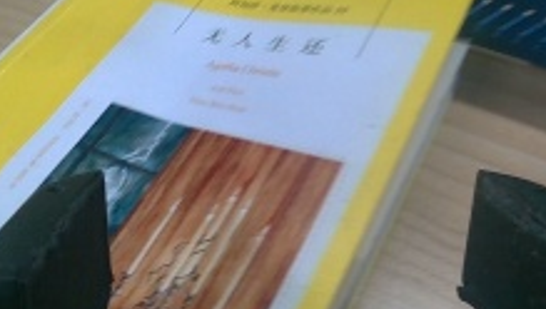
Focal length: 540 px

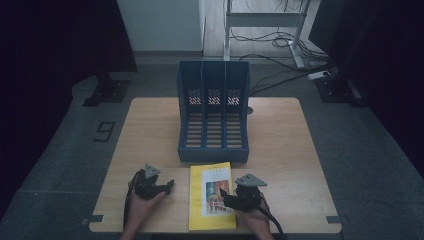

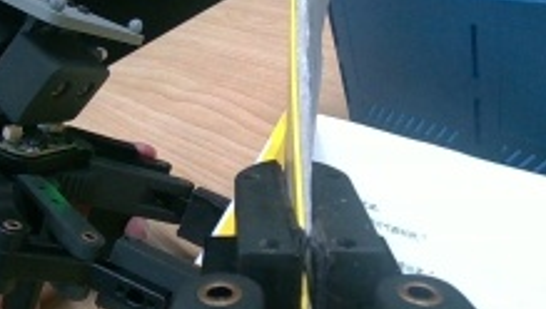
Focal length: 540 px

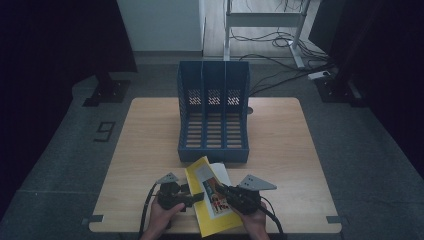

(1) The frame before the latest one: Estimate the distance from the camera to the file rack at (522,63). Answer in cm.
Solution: 21.6 cm from the camera.
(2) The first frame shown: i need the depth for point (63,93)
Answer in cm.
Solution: Roughly 17.2 cm from the viewpoint.
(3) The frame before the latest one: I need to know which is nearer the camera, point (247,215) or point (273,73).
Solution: The nearer one is point (247,215).
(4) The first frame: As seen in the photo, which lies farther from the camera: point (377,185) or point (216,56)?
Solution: Farther: point (216,56)
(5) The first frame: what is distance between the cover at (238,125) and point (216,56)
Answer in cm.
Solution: ~3.1 cm
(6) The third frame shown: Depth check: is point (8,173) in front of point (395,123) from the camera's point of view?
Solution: Yep
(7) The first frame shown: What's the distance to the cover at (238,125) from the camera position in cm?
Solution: Somewhere near 15.3 cm.
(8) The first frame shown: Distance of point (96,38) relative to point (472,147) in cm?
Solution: Close to 13.0 cm.
